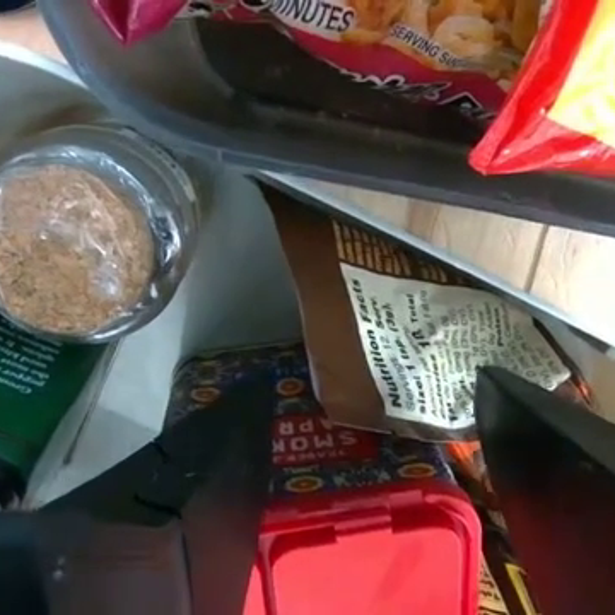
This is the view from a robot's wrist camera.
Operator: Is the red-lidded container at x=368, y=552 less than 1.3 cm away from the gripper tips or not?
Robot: No
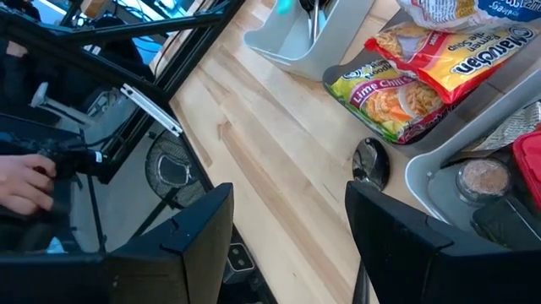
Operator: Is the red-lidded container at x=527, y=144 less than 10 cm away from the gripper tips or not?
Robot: No
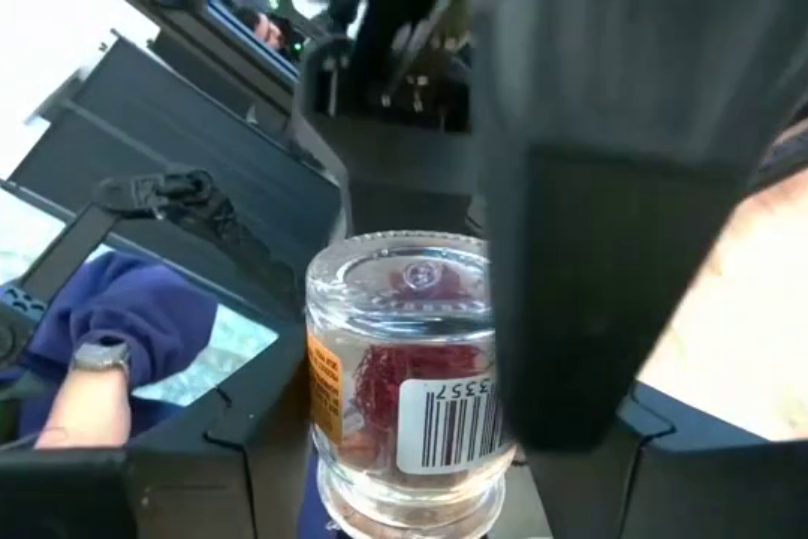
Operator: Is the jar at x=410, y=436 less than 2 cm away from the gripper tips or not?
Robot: No
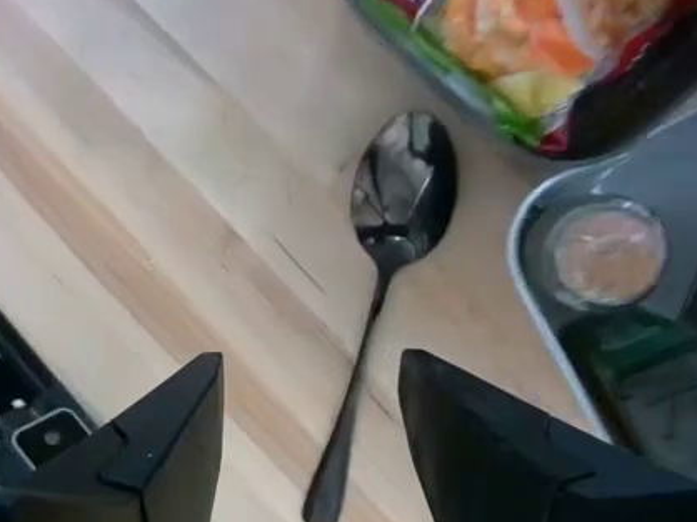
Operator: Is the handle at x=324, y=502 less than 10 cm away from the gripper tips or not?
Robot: No
